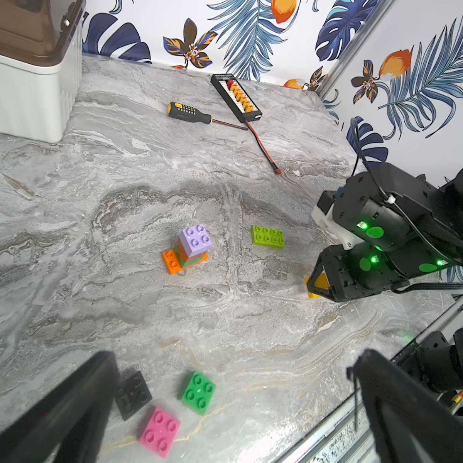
Suppose a coordinate system puts the square lilac brick at (195, 240) at a higher x than the long lime brick at (267, 236). Toward which image side, left or right, does x increase? Left
To get the long orange brick at (171, 261) sliding toward the long lime brick at (267, 236), which side of it do I hit, left or right, camera view? Left
If the camera pans right, will the black brick at (133, 394) drift toward the middle of the frame? No
If the photo were rotated a quarter turn clockwise, would the pink brick at (159, 432) end up nearer the top or bottom? Top
Which side of the pink brick at (159, 432) do I put my fingers on to slide it closer to the gripper, right or left, in the camera view? Left
Sorting objects by depth in ascending order, with depth measured from the camera, which comes last, the long lime brick at (267, 236) or the green brick at (198, 392)? The long lime brick
